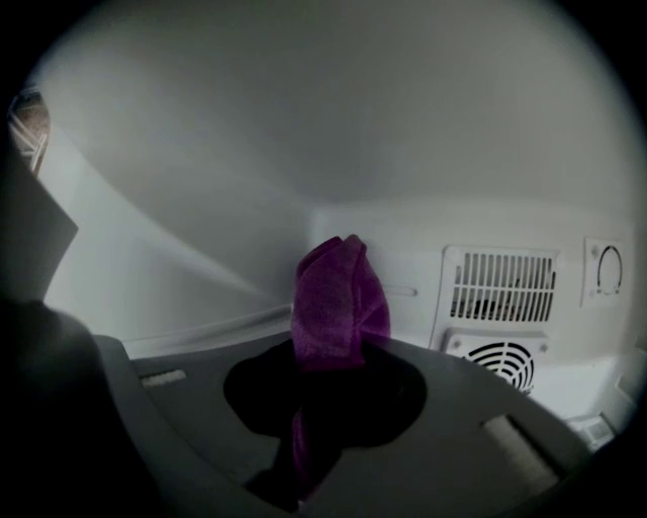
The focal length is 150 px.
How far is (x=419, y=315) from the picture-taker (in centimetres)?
9.5

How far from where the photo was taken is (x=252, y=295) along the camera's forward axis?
0.11 metres

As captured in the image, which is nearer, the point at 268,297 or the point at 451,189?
the point at 451,189

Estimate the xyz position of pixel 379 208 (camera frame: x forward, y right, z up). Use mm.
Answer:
(110, 41, 35)

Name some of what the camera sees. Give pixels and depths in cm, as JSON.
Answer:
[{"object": "purple cloth", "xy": [339, 294], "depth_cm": 9.0}]

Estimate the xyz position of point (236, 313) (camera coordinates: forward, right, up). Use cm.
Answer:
(10.3, -6.9, -4.4)

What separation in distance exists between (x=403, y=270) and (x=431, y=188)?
0.06m

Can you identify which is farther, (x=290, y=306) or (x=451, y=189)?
(x=290, y=306)

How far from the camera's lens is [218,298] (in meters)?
0.09

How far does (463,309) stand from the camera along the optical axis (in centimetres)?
8.0

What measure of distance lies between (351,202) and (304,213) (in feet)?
0.15

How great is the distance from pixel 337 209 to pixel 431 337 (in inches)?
4.94

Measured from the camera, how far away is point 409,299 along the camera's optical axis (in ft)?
0.33

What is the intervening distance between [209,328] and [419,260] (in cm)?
15.5

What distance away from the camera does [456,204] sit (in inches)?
3.18

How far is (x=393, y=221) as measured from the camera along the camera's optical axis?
0.11 m

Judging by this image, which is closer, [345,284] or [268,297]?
[345,284]

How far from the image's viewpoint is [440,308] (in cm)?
8.8
